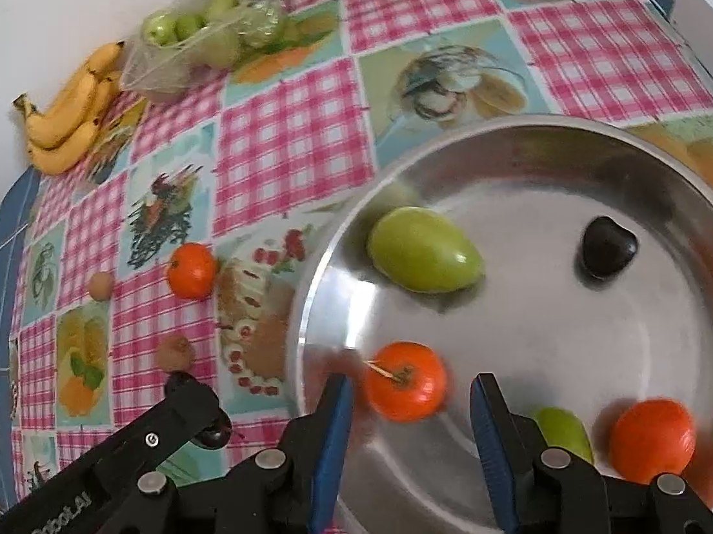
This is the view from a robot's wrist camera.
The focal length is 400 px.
In this picture, the tangerine at <654, 435> is positioned, with respect to the green fruit at <417, 249>, to the right.
Vertical direction of the green fruit at <417, 249> from the tangerine at <654, 435> in the frame: up
If the green fruit at <417, 249> were picked up and set down at the steel bowl at <683, 324>, it would have traveled across the image to the right.
The vertical direction in the picture that takes the tangerine at <654, 435> to the steel bowl at <683, 324> is up.
